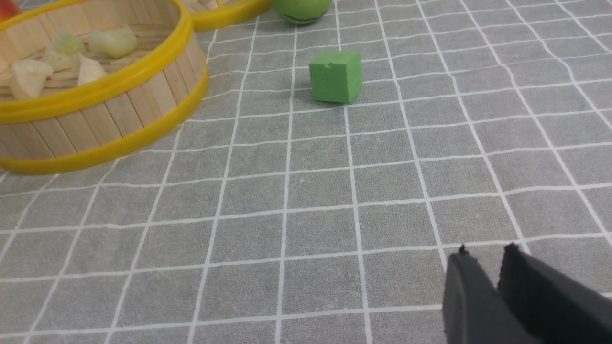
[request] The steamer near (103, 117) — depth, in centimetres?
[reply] I'd estimate 35 centimetres.
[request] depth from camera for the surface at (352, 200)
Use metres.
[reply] 0.30 metres from the camera.
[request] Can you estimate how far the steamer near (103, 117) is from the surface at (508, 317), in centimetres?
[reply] Around 34 centimetres.
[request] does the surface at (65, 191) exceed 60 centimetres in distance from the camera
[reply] No
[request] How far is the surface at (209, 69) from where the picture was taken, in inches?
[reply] Estimated at 18 inches.
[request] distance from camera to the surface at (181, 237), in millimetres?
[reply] Roughly 297 millimetres from the viewpoint.
